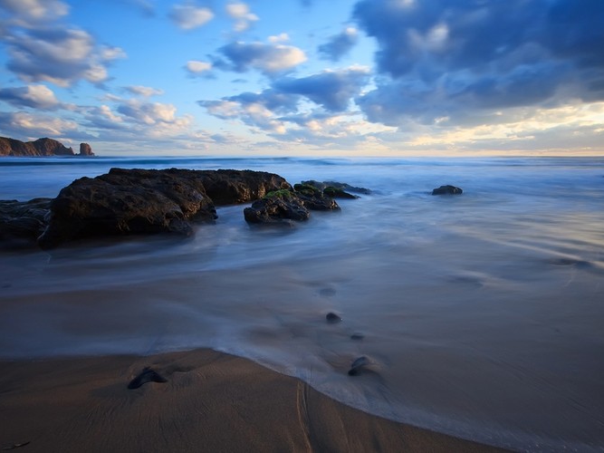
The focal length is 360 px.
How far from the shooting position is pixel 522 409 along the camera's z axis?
5.89ft

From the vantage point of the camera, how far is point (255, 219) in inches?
291

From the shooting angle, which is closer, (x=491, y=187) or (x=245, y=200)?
(x=245, y=200)

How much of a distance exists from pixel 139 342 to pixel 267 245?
336cm

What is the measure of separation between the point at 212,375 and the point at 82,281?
2.61 meters

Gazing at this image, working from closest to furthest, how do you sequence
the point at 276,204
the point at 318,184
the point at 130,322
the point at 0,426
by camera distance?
the point at 0,426, the point at 130,322, the point at 276,204, the point at 318,184

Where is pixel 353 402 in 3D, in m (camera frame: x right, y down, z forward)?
(0.27, 0.91, 1.84)

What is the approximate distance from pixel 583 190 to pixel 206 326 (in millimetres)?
18304

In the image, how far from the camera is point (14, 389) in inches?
76.1

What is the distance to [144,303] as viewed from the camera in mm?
3242

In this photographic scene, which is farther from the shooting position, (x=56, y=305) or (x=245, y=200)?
(x=245, y=200)

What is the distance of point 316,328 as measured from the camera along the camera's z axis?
108 inches

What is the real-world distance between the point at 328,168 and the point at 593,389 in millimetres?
31322

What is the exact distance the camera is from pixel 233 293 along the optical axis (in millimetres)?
3555

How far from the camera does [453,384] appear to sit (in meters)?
2.01

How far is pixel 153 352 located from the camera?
2.35 metres

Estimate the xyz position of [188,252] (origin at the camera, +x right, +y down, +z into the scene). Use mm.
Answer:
(-1651, 376, 5229)

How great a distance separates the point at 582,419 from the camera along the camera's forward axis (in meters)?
1.72

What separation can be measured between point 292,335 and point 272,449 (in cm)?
113

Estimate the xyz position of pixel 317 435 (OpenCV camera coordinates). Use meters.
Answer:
(0.07, 0.94, 1.61)

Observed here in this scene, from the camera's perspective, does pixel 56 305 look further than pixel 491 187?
No

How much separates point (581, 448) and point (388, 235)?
523 cm

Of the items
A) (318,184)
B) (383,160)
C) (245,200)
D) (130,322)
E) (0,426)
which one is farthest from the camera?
(383,160)
